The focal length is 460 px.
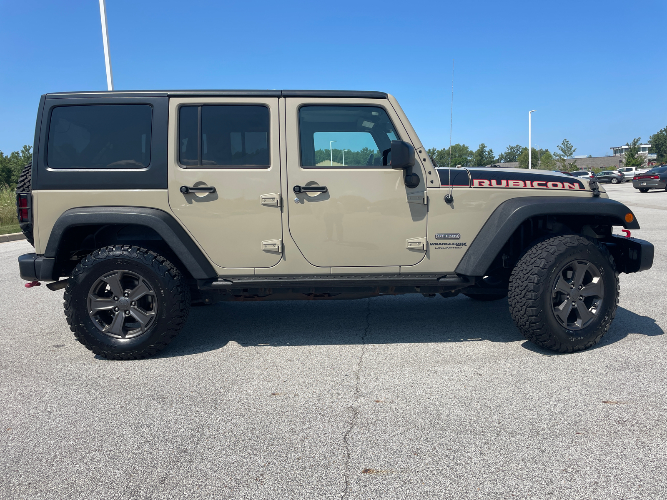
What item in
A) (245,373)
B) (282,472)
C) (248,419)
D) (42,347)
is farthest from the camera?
(42,347)

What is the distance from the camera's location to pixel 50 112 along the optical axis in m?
3.59

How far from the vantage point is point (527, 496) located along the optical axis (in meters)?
2.01

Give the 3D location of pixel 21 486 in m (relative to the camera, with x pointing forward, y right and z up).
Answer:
(2.17, -1.46, -1.11)

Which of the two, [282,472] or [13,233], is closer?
[282,472]

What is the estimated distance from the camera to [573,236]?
3641 millimetres

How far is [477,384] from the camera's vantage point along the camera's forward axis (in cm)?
311

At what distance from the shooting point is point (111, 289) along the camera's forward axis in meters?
3.63

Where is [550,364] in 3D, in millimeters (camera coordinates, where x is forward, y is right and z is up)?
(3424, 1596, -846)

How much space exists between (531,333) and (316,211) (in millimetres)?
1899

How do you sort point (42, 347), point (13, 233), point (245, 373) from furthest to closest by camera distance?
1. point (13, 233)
2. point (42, 347)
3. point (245, 373)

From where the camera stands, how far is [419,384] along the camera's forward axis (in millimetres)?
3129

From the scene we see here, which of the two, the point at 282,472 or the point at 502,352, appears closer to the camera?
the point at 282,472

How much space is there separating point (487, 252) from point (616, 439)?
154 centimetres

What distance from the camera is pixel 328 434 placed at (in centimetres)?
254

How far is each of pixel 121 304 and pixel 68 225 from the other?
707mm

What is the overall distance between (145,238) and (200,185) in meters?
0.69

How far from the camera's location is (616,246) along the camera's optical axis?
4.02m

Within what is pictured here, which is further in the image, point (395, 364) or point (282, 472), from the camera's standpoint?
point (395, 364)

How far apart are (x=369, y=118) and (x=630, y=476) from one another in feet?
9.50

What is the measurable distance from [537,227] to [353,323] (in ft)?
6.15

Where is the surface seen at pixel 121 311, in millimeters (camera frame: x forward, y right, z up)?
(3643, -1662, -482)

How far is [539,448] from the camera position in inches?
93.3
